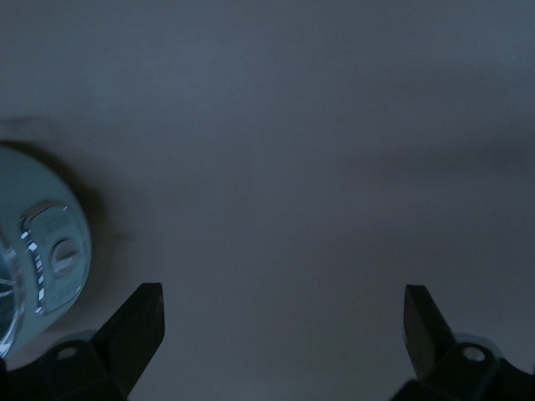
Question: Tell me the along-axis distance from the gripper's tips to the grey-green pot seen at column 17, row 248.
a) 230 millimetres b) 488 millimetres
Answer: a)

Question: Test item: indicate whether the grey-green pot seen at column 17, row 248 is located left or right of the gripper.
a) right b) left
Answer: b)

